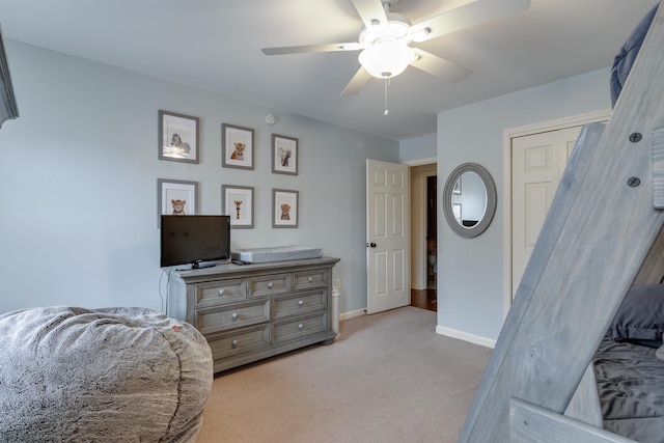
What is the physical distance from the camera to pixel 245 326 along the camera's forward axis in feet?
8.88

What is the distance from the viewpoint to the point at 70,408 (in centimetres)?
123

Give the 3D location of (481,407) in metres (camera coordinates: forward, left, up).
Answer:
(0.56, -0.26, -0.32)

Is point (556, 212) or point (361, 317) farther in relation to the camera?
point (361, 317)

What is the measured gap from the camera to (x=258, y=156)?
340 cm

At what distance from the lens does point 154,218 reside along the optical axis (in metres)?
2.73

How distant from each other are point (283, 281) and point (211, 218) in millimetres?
849

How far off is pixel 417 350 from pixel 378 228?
1.70 metres

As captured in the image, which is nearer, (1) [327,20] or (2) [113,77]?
(1) [327,20]

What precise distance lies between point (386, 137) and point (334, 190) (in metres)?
1.27

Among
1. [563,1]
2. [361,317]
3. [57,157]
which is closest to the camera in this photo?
[563,1]

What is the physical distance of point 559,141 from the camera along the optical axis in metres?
2.85

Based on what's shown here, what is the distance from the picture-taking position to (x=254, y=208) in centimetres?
336

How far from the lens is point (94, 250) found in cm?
247

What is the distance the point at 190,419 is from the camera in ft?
5.12

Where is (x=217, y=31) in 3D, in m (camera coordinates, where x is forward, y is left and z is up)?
(2.09, 0.73, 1.21)

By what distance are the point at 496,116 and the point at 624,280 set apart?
10.5 feet

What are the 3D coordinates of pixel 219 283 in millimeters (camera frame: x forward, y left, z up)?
(2584, 889, -492)

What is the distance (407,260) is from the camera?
15.7ft

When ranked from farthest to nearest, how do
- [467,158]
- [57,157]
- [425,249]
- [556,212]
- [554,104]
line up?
[425,249] → [467,158] → [554,104] → [57,157] → [556,212]

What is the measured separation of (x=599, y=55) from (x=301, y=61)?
2.17 m

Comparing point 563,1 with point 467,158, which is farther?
point 467,158

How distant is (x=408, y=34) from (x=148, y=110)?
2177 mm
